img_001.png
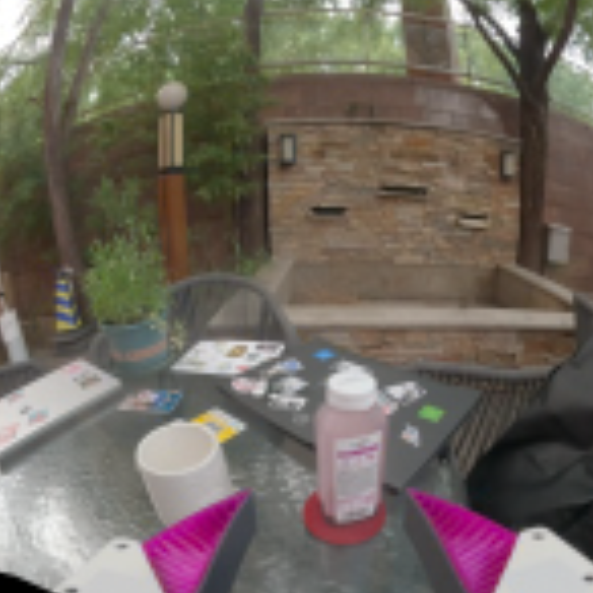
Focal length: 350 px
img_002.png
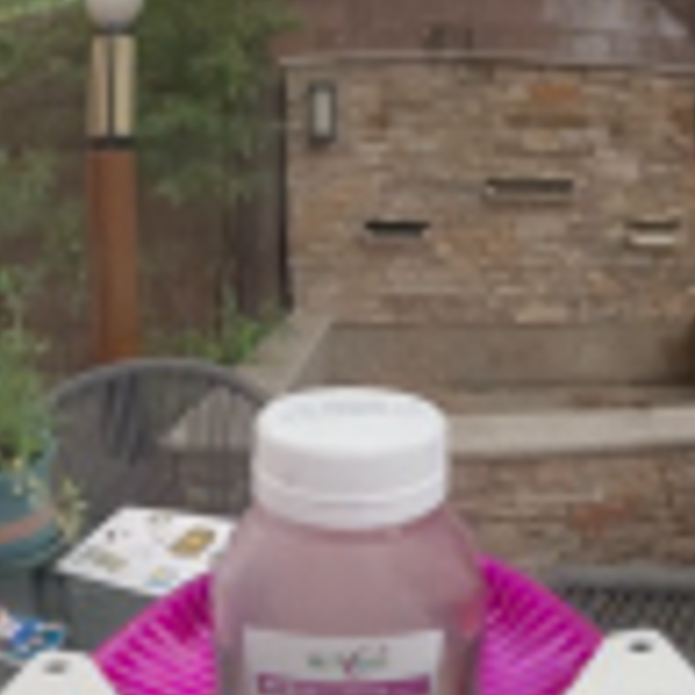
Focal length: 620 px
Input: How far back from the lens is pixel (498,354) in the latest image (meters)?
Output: 3.39 m.
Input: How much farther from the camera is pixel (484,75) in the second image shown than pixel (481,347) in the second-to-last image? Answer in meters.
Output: 1.11 m.
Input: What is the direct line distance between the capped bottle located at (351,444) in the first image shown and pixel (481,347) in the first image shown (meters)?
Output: 2.00 m.
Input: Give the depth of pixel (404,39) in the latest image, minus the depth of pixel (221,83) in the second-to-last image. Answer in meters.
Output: 0.49 m.
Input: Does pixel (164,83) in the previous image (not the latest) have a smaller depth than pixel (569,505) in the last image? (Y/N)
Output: N.
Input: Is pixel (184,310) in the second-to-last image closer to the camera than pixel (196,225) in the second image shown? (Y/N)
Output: Y.
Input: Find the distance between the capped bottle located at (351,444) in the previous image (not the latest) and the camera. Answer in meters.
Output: 0.28 m.
